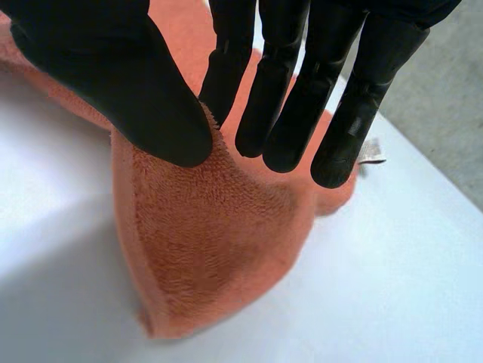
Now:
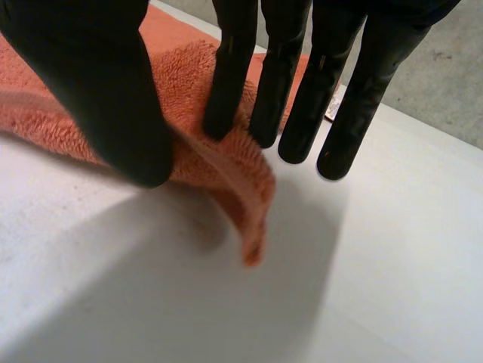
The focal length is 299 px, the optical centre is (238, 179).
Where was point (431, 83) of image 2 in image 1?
[468, 146]
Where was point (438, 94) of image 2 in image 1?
[470, 158]
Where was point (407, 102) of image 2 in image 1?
[439, 155]
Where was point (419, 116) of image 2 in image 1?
[446, 171]
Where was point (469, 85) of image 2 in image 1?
out of view
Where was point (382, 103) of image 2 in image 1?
[416, 148]
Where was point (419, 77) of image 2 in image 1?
[459, 137]
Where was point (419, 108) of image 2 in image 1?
[448, 164]
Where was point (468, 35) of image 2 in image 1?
out of view
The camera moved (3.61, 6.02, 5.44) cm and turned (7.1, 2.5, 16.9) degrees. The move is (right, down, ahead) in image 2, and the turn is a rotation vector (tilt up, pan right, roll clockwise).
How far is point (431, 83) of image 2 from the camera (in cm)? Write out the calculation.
Same point in image 1: (468, 146)
Lens distortion: small
Without the rotation = (468, 146) rotated by (-7.1, -2.5, -16.9) degrees = (431, 123)
Shift in y = 123 - 83 = 40 px
Pixels from centre = 123 - 179 = -56 px
Depth = (focal length * move down - pixels from centre * move ahead) / shift = (299 * 6.02 - (-56) * 5.44) / 40 = (1799.98 - (-304.64)) / 40 = 2104.62 / 40 = 52.6 cm
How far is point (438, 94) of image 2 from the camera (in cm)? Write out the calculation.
Same point in image 1: (470, 158)
Lens distortion: small
Without the rotation = (470, 158) rotated by (-7.1, -2.5, -16.9) degrees = (437, 133)
Shift in y = 133 - 94 = 39 px
Pixels from centre = 133 - 179 = -46 px
Depth = (focal length * move down - pixels from centre * move ahead) / shift = (299 * 6.02 - (-46) * 5.44) / 39 = (1799.98 - (-250.24)) / 39 = 2050.22 / 39 = 52.6 cm
